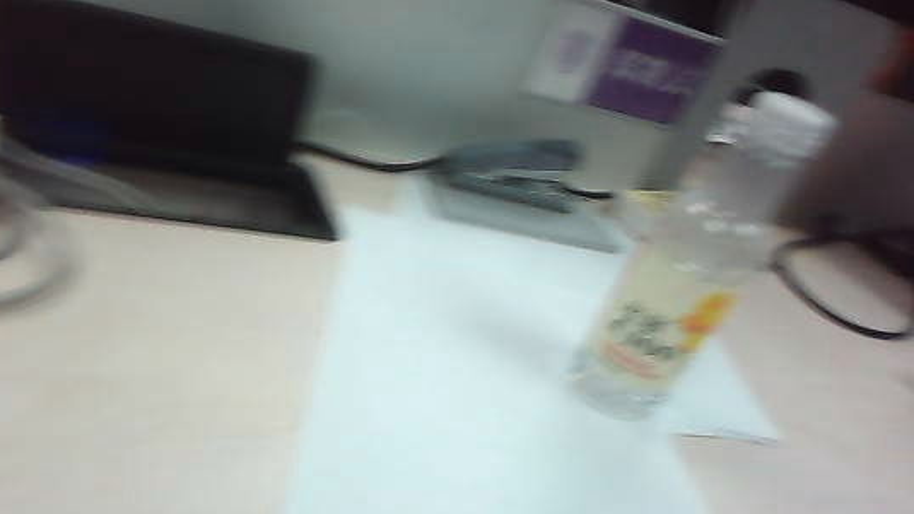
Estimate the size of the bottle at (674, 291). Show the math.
Real size ≈ 20.5 cm
Opposite edges: (591, 402), (813, 107)
Apparent size = √((813 − 591)² + (402 − 107)²) = 369 px
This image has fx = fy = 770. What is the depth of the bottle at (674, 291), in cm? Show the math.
Distance from the camera = focal length × real size ÷ apparent size = 770 × 20.5 ÷ 369 = 42.8 cm
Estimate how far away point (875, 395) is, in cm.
64.8
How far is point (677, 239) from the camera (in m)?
0.45
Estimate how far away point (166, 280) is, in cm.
46.5
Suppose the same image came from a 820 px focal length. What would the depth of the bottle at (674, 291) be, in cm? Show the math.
Distance from the camera = focal length × real size ÷ apparent size = 820 × 20.5 ÷ 369 = 45.6 cm
